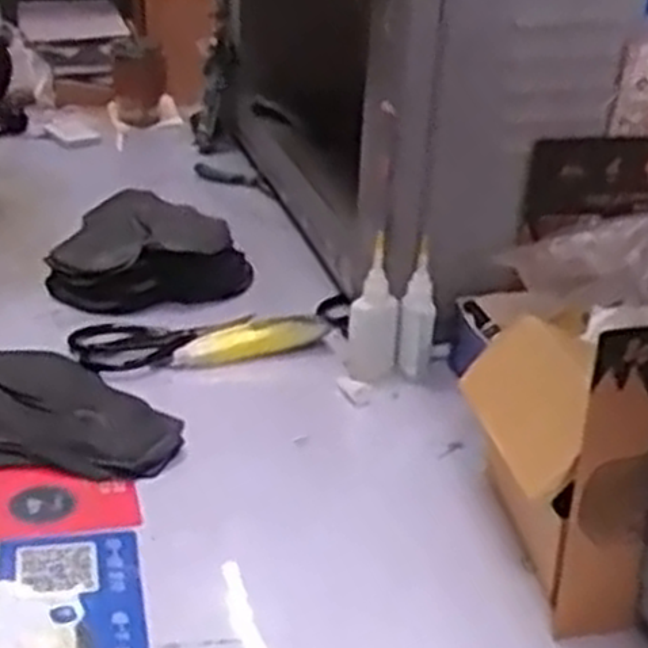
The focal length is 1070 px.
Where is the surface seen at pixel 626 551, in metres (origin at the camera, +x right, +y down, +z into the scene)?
(0.191, 0.144, 0.683)

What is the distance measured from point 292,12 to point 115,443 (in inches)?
27.36

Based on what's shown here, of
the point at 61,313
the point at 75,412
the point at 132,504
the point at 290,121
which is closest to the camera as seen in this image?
the point at 132,504

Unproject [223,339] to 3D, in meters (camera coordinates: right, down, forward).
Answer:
(-0.097, 0.015, 1.028)

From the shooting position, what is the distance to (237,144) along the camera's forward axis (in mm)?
1657

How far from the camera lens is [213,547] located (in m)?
0.772

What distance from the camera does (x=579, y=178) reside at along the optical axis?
3.230ft

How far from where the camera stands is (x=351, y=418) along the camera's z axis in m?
0.947

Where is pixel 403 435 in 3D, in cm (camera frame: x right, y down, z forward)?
(6.7, 9.6, 91.6)

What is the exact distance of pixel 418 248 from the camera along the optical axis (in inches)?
37.86

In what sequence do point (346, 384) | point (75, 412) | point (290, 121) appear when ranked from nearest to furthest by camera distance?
point (75, 412) < point (346, 384) < point (290, 121)

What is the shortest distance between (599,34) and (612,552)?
0.454 metres

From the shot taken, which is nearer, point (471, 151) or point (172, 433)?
point (172, 433)

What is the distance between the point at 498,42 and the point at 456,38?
3.4 cm

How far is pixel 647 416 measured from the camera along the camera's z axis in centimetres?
64.5

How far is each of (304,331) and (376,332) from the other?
0.240ft

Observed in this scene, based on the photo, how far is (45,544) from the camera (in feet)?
2.471

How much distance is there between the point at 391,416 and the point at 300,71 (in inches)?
24.67

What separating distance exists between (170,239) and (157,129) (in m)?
0.647

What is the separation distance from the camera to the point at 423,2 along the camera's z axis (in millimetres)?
899

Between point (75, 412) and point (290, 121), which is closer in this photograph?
point (75, 412)

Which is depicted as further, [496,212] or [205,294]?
[205,294]

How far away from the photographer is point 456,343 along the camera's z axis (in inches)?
40.46
